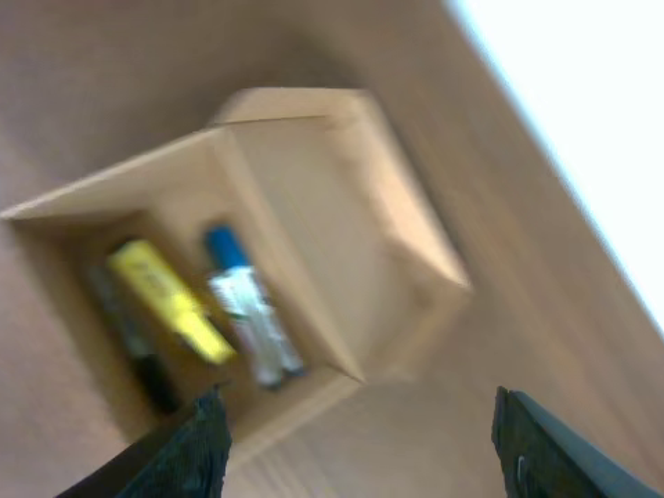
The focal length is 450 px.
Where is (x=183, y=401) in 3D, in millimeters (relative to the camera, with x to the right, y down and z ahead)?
(-115, 120, 360)

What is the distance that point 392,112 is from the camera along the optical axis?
43.1cm

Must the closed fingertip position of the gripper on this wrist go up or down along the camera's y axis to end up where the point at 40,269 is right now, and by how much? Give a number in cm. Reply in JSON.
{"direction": "up", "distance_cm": 2.3}

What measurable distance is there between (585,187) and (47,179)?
50.8 cm

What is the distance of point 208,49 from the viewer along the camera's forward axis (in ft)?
1.31

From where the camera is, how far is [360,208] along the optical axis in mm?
399

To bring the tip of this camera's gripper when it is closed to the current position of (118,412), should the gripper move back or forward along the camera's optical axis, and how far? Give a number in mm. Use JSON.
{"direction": "forward", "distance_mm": 168}

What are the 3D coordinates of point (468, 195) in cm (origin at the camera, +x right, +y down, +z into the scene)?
(13.7, -5.3, 44.0)

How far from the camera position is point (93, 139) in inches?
14.57

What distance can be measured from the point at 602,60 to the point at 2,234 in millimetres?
508

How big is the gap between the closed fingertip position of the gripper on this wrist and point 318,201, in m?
0.26

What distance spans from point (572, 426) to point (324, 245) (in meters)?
0.33

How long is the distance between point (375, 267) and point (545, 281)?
196 mm

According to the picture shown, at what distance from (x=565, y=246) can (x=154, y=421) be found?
41.4cm

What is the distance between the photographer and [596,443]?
440mm

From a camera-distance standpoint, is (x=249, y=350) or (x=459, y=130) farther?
(x=459, y=130)

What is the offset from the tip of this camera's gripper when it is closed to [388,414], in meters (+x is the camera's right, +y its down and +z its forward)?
(0.044, 0.113, 0.302)

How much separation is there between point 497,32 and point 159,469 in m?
0.51

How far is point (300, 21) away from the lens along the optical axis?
0.42m

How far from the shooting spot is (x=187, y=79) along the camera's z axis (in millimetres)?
392

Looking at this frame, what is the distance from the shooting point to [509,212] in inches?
17.62

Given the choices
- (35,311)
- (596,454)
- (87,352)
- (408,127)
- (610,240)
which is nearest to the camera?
(596,454)

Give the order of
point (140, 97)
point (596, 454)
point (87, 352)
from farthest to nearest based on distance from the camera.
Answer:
point (140, 97), point (87, 352), point (596, 454)

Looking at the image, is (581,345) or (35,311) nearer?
(35,311)

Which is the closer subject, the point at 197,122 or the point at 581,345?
the point at 197,122

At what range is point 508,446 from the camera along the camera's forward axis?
0.09m

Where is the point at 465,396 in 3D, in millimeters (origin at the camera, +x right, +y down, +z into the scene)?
(127, 139, 415)
